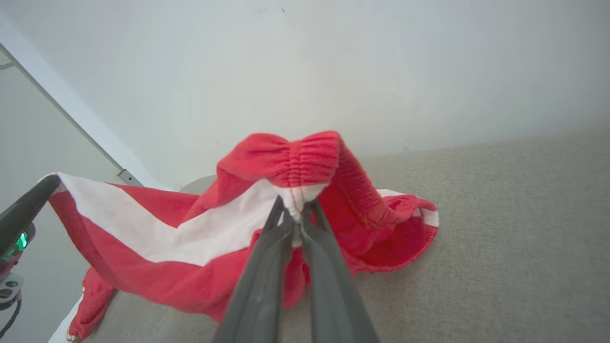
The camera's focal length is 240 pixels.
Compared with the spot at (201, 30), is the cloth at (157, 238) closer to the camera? yep
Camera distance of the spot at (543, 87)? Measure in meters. 0.335 m
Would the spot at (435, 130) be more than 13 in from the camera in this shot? yep
